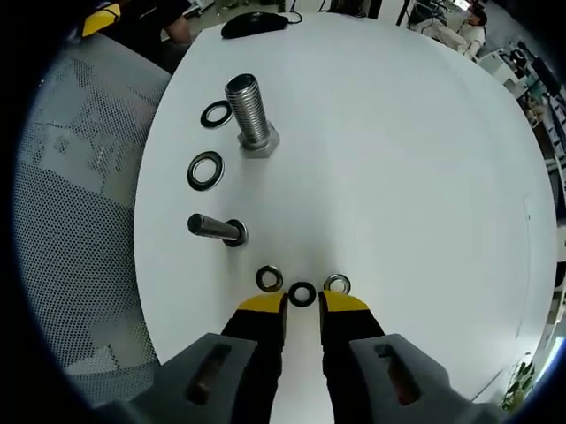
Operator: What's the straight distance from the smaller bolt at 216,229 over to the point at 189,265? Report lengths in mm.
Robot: 70
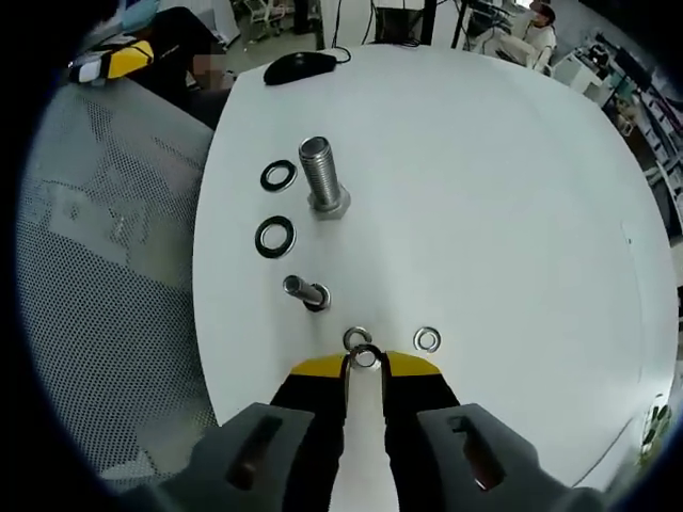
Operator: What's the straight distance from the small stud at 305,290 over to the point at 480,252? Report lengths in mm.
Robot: 138
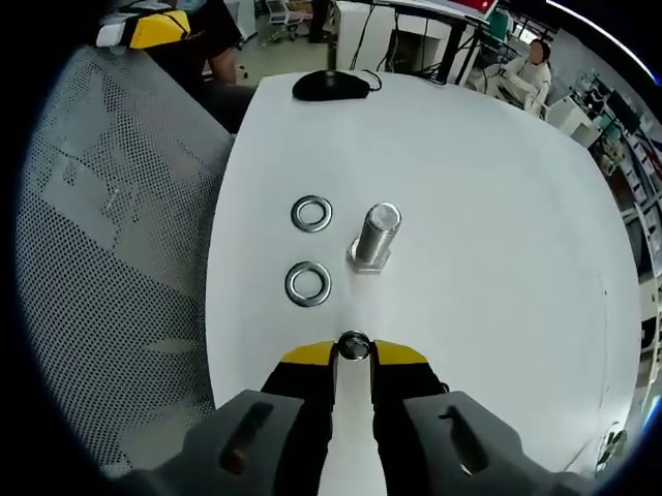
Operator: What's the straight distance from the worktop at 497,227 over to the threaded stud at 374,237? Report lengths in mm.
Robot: 166
